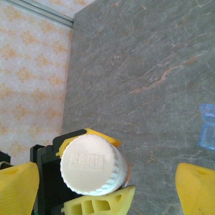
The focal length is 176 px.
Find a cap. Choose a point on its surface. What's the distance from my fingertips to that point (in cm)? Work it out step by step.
Where the fingertips would meet: pixel (107, 171), depth ~ 9.3 cm
Cap: pixel (91, 165), depth ~ 12.3 cm
Forward = object depth - fingertip depth = 12.3 - 9.3 = 3.0 cm
Right of the fingertips ~ -1.1 cm
Down from the fingertips ~ 0.6 cm
Total distance = sqrt(forward**2 + right**2 + down**2) = sqrt(3.0**2 + (-1.1)**2 + 0.6**2) = 3.3 cm
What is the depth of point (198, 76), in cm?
32.1
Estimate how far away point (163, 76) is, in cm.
37.7
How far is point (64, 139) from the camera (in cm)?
19.0
